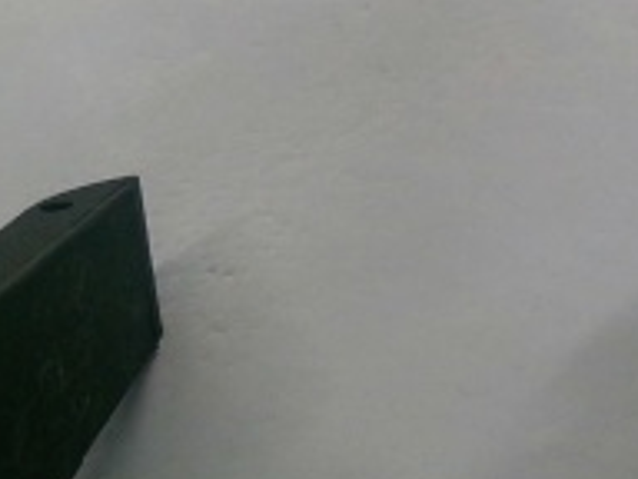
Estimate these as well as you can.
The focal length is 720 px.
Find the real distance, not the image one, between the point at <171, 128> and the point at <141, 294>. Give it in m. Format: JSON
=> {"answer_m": 0.037}
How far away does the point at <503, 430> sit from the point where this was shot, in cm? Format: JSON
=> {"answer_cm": 9.3}
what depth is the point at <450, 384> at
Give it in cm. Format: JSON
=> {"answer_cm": 9.7}
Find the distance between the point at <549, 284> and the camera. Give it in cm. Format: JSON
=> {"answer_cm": 10.1}
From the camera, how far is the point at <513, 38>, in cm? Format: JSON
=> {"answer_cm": 11.9}
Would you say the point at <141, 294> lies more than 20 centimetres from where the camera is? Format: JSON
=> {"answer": false}
